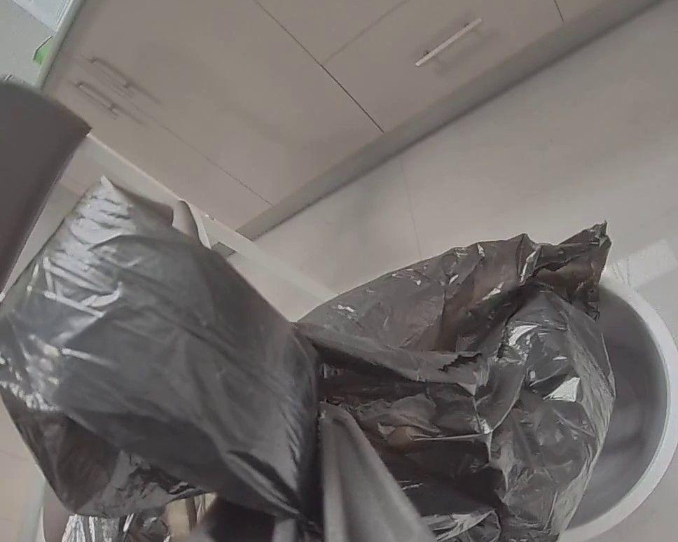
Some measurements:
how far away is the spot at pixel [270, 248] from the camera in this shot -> roughly 1.129 metres
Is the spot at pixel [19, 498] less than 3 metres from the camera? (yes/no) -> yes
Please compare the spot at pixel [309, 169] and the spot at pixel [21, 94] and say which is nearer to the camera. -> the spot at pixel [21, 94]
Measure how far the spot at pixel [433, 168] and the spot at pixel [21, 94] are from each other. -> roughly 0.807 metres
